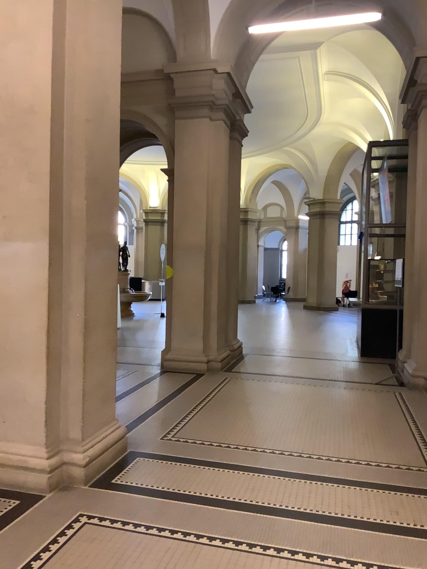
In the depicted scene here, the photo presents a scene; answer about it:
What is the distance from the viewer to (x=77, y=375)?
11.4 ft

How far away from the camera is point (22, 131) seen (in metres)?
3.41

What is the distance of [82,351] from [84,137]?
1.59 m

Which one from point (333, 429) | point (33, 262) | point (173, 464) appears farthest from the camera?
point (333, 429)

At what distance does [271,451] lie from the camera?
161 inches

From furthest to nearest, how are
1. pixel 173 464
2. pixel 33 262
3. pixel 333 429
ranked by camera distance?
pixel 333 429, pixel 173 464, pixel 33 262

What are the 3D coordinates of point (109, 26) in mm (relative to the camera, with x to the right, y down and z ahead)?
(-833, -2025, 3803)

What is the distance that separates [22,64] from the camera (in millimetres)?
3385

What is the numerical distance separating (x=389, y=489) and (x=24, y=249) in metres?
3.17

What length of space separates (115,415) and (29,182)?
2.51 meters

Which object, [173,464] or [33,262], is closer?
[33,262]

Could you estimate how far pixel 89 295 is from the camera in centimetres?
357

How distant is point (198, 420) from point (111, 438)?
117 centimetres

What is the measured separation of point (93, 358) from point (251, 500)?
60.9 inches

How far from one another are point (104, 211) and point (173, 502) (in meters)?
2.17

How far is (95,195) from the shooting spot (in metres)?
3.59

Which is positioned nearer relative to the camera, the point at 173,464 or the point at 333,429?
the point at 173,464

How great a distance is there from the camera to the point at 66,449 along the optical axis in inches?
135

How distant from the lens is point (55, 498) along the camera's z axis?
3.19 metres

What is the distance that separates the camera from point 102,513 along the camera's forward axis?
3.01 metres

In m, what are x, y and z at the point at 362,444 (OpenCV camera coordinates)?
(1.34, 1.49, 4.24)

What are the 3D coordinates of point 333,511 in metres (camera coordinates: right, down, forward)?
(0.80, 1.53, 3.11)
